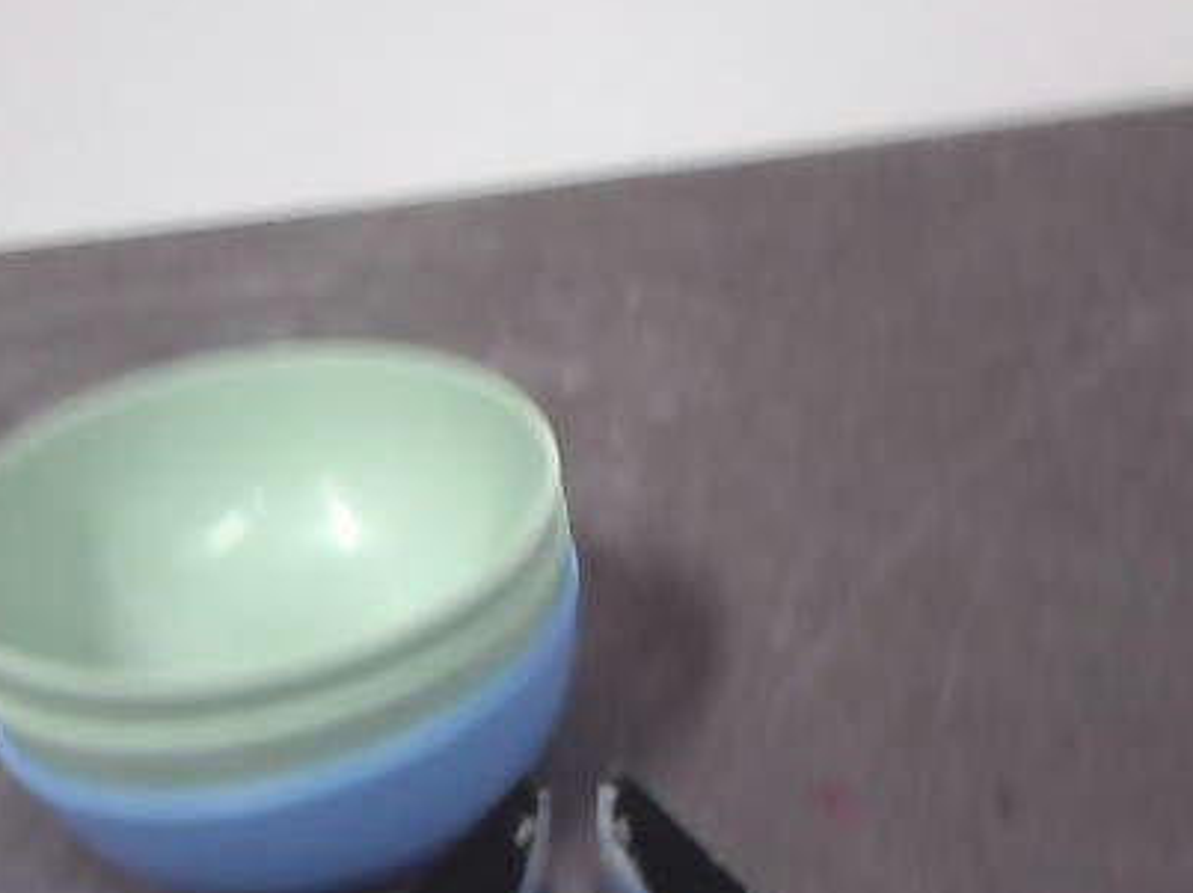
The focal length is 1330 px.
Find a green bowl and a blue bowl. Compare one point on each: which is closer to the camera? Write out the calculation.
Green bowl: pixel (227, 535), depth ≈ 37.6 cm
Blue bowl: pixel (330, 826), depth ≈ 26.5 cm
Comparison: 26.5 < 37.6
Answer: blue bowl
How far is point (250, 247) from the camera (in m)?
0.750
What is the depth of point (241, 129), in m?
0.775
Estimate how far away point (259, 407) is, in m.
0.355
